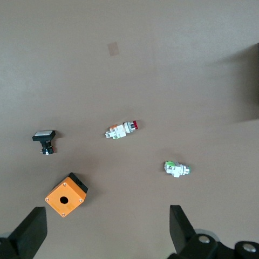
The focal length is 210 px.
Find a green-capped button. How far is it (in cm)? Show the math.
Pixel: (177, 169)
Endpoints: (164, 166), (189, 173)
Size in the image = √((189 − 164)² + (173 − 166)²) = 26 px
Physical size ≈ 7.0 cm
Depth = focal length × physical size / size in the image = 210 × 7.0 / 26 = 56.5 cm
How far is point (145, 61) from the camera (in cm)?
51.1
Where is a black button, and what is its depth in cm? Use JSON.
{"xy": [45, 140], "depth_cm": 52.9}
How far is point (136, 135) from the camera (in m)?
0.557
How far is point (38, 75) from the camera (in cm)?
52.5
